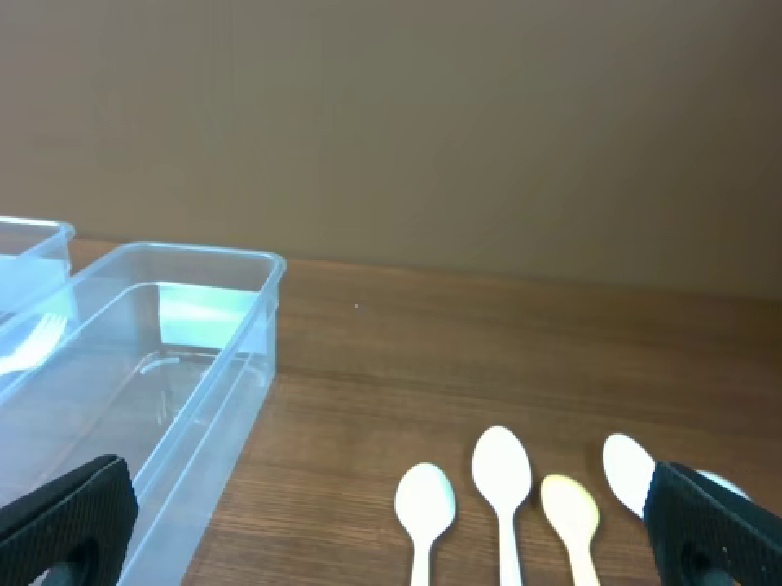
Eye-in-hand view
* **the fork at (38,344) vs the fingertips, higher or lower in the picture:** higher
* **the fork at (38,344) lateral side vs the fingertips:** left
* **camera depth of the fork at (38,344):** 0.334 meters
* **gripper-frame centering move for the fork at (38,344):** left 0.225 meters, down 0.098 meters
